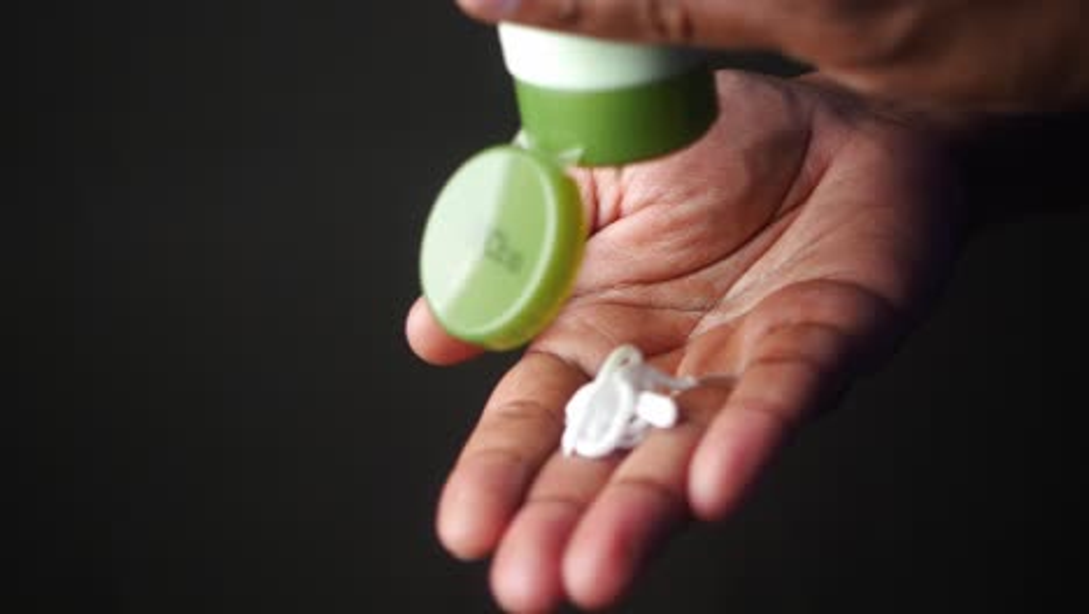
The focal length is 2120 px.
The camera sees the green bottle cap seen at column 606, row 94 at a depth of 0.394 m.
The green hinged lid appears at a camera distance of 0.403 m.
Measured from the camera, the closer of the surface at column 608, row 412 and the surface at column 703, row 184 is the surface at column 608, row 412.
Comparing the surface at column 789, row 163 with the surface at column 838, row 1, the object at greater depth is the surface at column 789, row 163.
